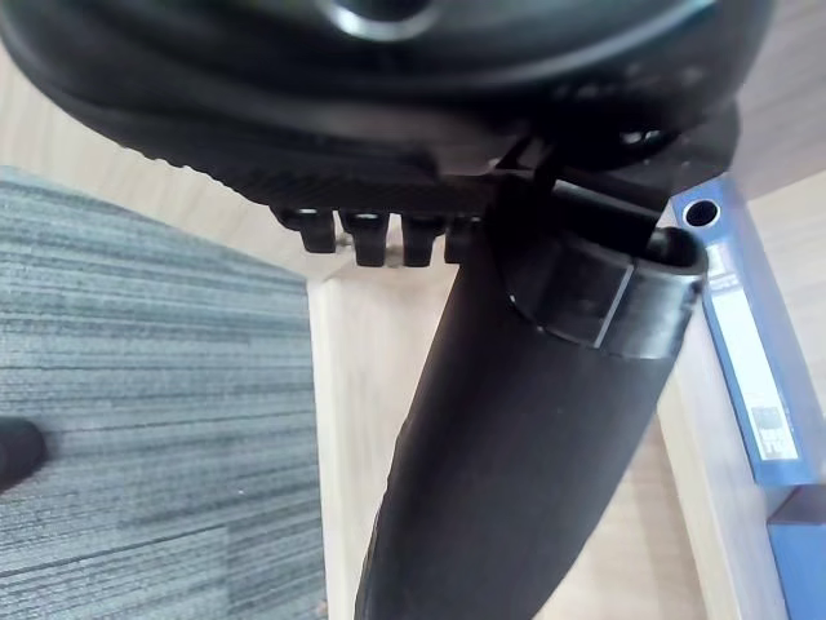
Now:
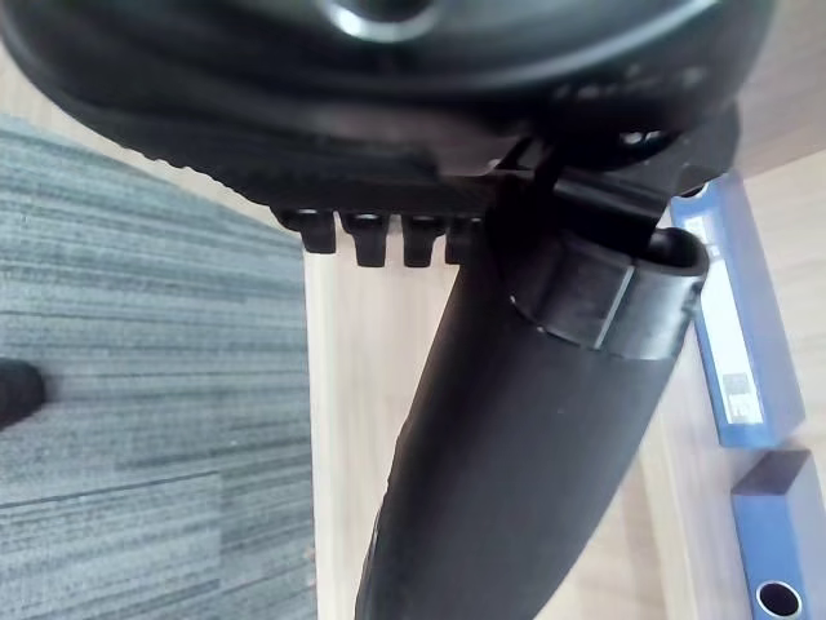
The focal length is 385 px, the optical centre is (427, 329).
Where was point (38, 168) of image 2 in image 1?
[38, 217]
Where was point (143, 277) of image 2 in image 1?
[147, 323]
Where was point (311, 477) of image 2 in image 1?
[321, 524]
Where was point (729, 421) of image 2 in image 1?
[763, 457]
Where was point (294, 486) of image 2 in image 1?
[304, 535]
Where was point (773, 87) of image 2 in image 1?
[776, 116]
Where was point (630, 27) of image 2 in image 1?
on the gripper
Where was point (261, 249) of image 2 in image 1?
[265, 289]
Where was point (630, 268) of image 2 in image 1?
on the gripper
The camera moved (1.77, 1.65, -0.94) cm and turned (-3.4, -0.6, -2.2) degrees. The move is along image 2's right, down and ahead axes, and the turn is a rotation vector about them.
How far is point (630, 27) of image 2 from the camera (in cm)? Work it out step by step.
Same point in image 1: it moves with the camera, so can't triangulate
Depth ≈ 3.6 cm
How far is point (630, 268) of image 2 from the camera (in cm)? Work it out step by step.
Same point in image 1: it moves with the camera, so can't triangulate
Depth ≈ 4.0 cm
